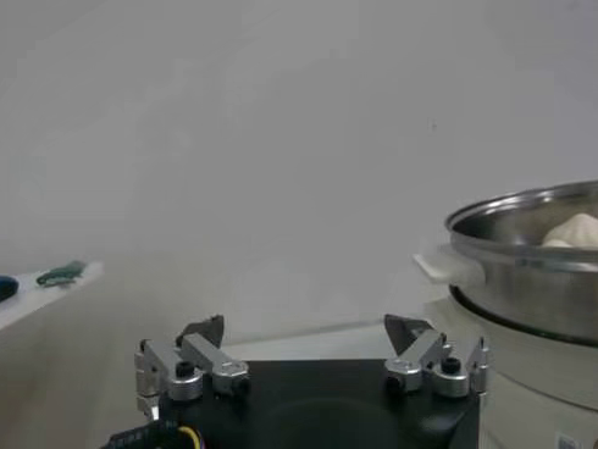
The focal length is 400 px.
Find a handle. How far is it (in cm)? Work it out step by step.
Location: (447, 267)
Endpoints: (417, 265), (480, 265)
Apparent span = 480 - 417 = 63 px
Real span ≈ 5.6 cm
Depth = focal length × real span / apparent span = 400 × 5.6 / 63 = 35.6 cm
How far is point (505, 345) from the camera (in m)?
0.342
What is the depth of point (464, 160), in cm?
66.1
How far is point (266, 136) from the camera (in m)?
0.667
